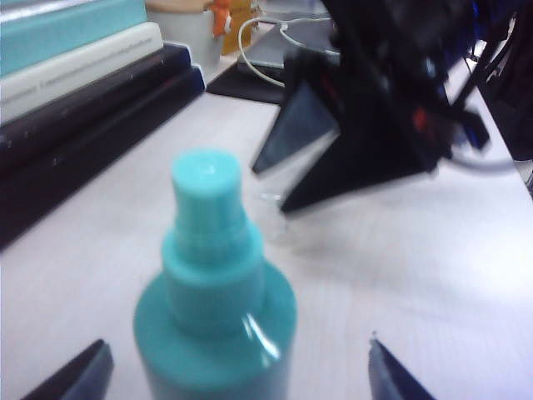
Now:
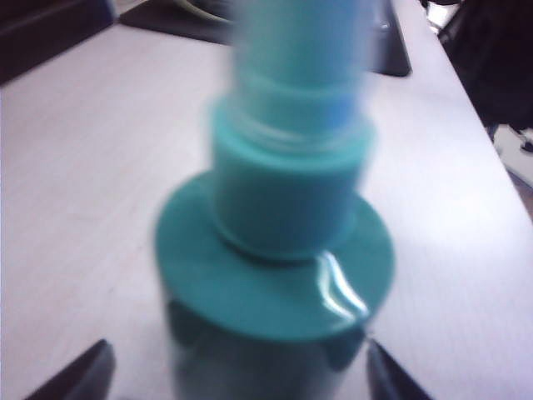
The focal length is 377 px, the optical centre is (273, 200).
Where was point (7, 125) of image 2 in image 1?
[140, 179]
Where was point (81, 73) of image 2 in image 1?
[184, 136]
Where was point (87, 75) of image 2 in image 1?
[189, 138]
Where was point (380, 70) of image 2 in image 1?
hidden
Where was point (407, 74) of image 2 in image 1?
hidden
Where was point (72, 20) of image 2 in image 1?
[176, 94]
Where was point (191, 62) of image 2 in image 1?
[265, 123]
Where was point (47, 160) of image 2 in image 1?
[173, 205]
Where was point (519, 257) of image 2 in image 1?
out of view
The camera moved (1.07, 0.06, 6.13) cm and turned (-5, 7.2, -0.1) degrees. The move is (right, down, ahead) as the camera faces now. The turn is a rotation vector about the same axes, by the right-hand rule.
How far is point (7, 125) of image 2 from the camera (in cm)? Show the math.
In image 1: (140, 179)
Lens distortion: small
With the camera's turn undone = (140, 179) rotated by (5, -7.2, 0.1) degrees = (82, 143)
Parallax in x = 82 − 7 = 75 px
Pixels from centre = 82 − 273 = -191 px
Depth = (focal length × move right − pixels from centre × move ahead) / parallax = (377 × 1.07 − (-191) × 6.13) / 75 = (403.39 − (-1170.83)) / 75 = 1574.22 / 75 = 21.0 cm
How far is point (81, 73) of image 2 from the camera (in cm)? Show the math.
In image 1: (184, 136)
Lens distortion: small
With the camera's turn undone = (184, 136) rotated by (5, -7.2, 0.1) degrees = (130, 98)
Parallax in x = 130 − 81 = 49 px
Pixels from centre = 130 − 273 = -143 px
Depth = (focal length × move right − pixels from centre × move ahead) / parallax = (377 × 1.07 − (-143) × 6.13) / 49 = (403.39 − (-876.59)) / 49 = 1279.98 / 49 = 26.1 cm
